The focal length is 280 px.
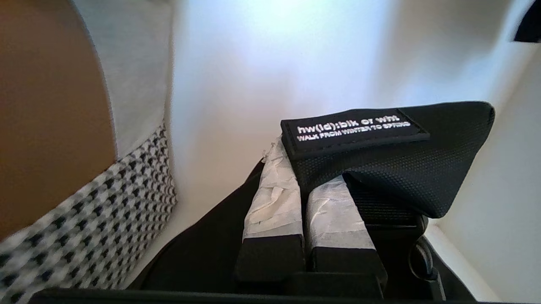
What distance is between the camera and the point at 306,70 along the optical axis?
51.1cm

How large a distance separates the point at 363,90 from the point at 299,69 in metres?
0.135

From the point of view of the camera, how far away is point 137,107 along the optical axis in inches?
14.17

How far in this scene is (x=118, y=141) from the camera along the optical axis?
12.83 inches

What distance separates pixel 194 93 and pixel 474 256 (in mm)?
697

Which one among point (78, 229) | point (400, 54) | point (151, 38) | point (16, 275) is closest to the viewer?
point (16, 275)

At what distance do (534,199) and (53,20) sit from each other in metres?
0.724

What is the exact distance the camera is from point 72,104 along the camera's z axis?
24.0 cm

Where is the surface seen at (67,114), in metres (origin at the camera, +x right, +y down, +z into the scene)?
(-0.178, -0.035, 0.237)

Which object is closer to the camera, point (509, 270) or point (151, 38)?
point (151, 38)

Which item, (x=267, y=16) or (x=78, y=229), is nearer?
(x=78, y=229)

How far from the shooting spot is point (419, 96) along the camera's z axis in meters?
0.548

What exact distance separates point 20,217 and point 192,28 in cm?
37.6

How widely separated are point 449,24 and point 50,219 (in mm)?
638

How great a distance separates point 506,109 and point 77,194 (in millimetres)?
748

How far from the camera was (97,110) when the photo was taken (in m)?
0.277

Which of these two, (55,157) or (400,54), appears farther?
(400,54)

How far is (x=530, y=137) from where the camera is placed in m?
0.507

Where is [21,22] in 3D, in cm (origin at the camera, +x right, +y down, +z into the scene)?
(-17.2, -9.1, 18.7)

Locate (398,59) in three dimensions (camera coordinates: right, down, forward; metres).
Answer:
(0.239, -0.179, 0.511)

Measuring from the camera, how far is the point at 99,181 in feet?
0.960

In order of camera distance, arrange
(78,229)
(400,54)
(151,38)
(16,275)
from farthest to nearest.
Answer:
(400,54) → (151,38) → (78,229) → (16,275)

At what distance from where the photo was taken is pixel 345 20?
0.475 meters
